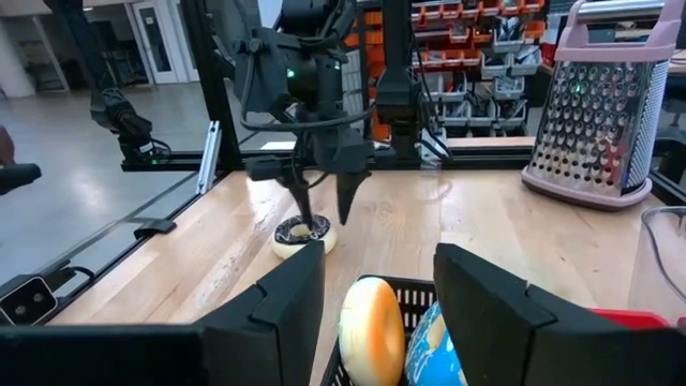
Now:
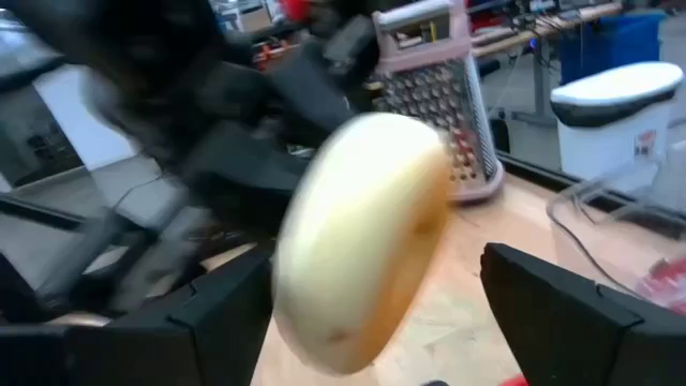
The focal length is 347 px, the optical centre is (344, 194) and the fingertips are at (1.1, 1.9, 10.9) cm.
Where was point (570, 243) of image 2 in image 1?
[649, 249]
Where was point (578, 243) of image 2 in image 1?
[655, 250]
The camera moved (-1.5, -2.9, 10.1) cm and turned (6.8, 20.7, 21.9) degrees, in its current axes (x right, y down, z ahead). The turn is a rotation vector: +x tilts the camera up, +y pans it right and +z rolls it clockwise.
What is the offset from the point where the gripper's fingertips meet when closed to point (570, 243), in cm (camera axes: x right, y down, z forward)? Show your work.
Match in image 1: (649, 249)
Lens distortion: small
Corrected for the turn = (649, 249) rotated by (-6.8, -20.7, -21.9) degrees = (483, 201)
Disparity in x = 483 - 570 = -87 px
Pixels from centre = 483 - 344 = 139 px
Depth = (focal length · move right - pixels from centre · move ahead) / disparity = (347 · (-1.5) - 139 · 10.1) / (-87) = (-520.5 - 1403.9) / (-87) = -1924.4 / (-87) = 22.1 cm
Right of the camera ≈ 14.6 cm
Down from the camera ≈ 3.2 cm
Offset = (right, down, depth) - fingertips = (14.6, 3.2, 22.1) - (1.1, 1.9, 10.9) = (13.5, 1.3, 11.2) cm
Between the fingers? no
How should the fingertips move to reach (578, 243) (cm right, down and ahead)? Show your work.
Match in image 1: (655, 250)
Lens distortion: small
Corrected for the turn = (655, 250) rotated by (-6.8, -20.7, -21.9) degrees = (487, 200)
Disparity in x = 487 - 578 = -91 px
Pixels from centre = 487 - 344 = 143 px
Depth = (focal length · move right - pixels from centre · move ahead) / disparity = (347 · (-1.5) - 143 · 10.1) / (-91) = (-520.5 - 1444.3) / (-91) = -1964.8 / (-91) = 21.6 cm
Right of the camera ≈ 14.8 cm
Down from the camera ≈ 3.1 cm
Offset = (right, down, depth) - fingertips = (14.8, 3.1, 21.6) - (1.1, 1.9, 10.9) = (13.7, 1.2, 10.7) cm
Between the fingers? no
